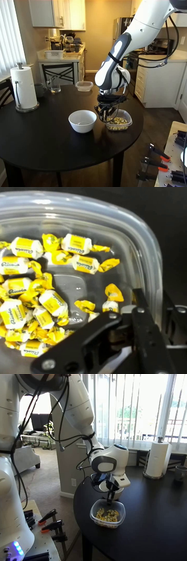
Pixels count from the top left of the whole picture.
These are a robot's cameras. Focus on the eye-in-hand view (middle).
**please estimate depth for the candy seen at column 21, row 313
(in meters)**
0.177

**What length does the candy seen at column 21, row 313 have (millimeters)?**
28

